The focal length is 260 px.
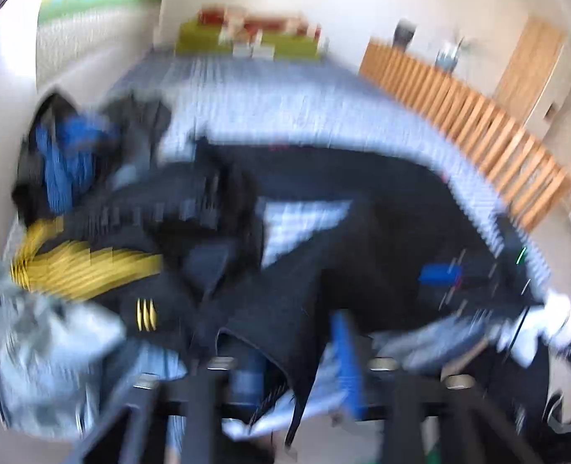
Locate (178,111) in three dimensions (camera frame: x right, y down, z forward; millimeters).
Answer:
(-289, -321, 585)

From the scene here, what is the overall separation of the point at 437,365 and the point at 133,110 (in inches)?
31.02

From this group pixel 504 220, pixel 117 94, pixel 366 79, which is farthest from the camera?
pixel 366 79

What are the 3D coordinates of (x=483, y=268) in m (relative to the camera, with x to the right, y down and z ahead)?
(0.229, 0.040, 0.228)

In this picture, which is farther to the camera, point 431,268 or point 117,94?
point 117,94

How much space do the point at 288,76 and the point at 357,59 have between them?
975mm

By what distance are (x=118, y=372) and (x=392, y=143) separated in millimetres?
786

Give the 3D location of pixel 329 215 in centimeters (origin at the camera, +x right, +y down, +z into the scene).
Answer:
(7.2, -2.8, 41.2)

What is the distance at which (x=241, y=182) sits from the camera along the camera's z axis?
37.5 centimetres

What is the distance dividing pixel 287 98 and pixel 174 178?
587 mm

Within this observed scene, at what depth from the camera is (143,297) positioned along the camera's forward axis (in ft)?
0.715

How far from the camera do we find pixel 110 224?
0.246 meters

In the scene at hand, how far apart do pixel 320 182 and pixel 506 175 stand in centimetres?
74.1

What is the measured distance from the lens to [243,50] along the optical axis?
119.1 cm

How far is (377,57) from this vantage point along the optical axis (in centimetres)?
117.2

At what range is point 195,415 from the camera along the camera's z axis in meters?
0.055

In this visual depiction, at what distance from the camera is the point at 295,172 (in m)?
0.445

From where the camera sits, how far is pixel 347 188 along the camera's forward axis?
0.445 m

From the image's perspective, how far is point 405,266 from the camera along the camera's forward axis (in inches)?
12.48

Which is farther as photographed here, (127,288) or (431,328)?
(431,328)

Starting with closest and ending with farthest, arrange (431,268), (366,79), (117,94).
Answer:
(431,268) → (117,94) → (366,79)

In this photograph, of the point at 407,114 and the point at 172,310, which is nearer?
the point at 172,310

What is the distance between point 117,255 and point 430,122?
1202mm
